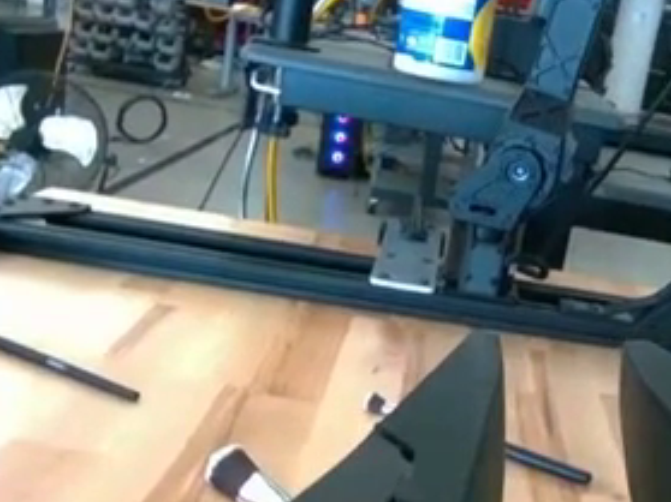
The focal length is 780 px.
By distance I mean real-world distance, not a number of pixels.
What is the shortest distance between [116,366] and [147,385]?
2.9 cm

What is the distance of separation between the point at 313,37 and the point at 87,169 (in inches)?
88.65

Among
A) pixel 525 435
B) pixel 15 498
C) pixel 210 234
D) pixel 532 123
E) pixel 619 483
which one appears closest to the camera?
pixel 15 498

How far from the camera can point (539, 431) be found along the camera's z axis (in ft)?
1.474

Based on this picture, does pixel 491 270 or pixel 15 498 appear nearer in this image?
pixel 15 498

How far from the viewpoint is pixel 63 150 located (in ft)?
10.173

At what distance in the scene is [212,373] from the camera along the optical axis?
0.485m

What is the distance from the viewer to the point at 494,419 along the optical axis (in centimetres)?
8.0

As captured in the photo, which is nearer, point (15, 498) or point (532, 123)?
point (15, 498)

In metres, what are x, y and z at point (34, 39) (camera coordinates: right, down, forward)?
(-1.278, -0.927, 3.705)

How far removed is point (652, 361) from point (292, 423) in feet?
1.187

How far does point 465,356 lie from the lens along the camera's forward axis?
0.096 metres

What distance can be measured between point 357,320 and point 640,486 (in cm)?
49.4

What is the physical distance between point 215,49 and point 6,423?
4659 mm

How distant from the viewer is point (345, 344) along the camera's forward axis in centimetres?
53.8

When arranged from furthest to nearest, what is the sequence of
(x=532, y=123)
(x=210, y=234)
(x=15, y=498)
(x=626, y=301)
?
1. (x=210, y=234)
2. (x=626, y=301)
3. (x=532, y=123)
4. (x=15, y=498)

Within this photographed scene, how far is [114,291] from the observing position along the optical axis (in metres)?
0.583

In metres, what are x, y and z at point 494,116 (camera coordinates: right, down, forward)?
(0.174, -0.148, 0.837)

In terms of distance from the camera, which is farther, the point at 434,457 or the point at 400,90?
the point at 400,90

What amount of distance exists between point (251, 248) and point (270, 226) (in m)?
0.086

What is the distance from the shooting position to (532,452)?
0.421 m

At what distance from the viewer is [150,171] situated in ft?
11.901

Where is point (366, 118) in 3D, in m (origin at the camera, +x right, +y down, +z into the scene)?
(0.039, -0.155, 0.922)
